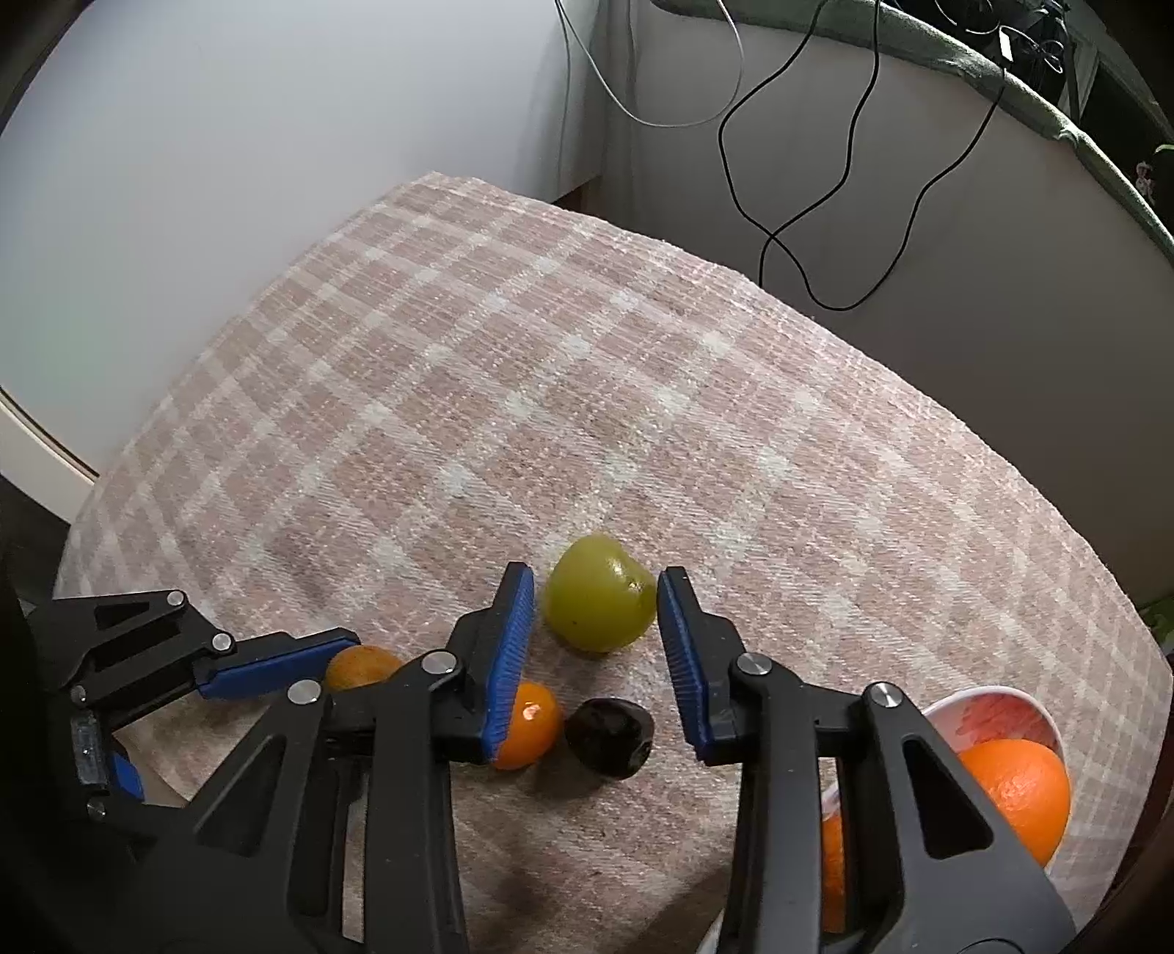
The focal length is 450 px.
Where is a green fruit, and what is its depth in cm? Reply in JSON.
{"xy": [600, 591], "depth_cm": 12.1}
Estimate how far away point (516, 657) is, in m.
0.09
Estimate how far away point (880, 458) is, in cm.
17.1
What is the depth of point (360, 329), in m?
0.20
